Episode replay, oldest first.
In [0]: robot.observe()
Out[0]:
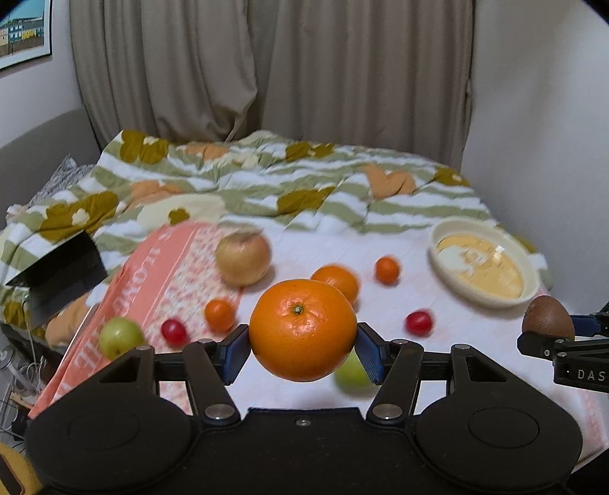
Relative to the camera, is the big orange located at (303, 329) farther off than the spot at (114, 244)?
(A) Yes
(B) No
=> (B)
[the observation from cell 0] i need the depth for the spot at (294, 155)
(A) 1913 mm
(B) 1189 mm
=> (B)
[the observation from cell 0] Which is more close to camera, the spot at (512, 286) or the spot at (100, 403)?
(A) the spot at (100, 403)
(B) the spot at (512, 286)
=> (A)
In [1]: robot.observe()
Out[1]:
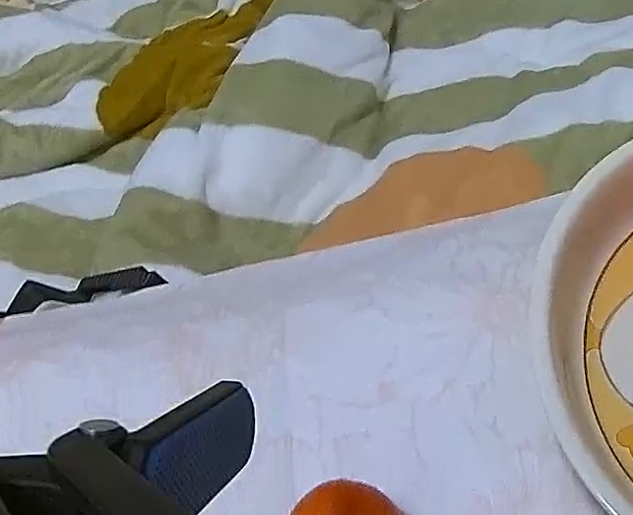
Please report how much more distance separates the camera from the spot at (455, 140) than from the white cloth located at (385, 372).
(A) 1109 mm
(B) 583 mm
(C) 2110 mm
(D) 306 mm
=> (D)
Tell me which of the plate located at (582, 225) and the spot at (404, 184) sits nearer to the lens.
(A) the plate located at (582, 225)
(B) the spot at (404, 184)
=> (A)
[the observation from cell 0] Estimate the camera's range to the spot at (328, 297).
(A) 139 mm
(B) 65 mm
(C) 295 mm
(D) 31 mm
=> (A)
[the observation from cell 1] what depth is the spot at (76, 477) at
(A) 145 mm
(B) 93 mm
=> (B)
